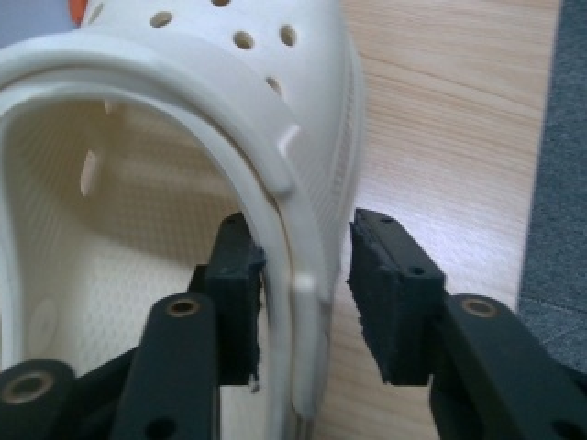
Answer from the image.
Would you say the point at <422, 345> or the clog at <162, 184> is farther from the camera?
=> The more distant is the clog at <162, 184>.
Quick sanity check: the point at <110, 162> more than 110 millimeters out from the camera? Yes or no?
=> Yes
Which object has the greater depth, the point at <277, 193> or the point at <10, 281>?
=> The point at <10, 281> is the farther one.
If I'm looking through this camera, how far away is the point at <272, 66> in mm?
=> It's about 94 millimeters away.
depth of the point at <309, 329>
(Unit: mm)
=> About 86 millimeters from the camera.
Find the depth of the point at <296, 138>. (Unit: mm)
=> About 83 millimeters from the camera.
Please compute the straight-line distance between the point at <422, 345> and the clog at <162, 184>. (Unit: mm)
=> Somewhere around 127 millimeters.
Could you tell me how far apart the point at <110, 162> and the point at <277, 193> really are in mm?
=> approx 112 millimeters
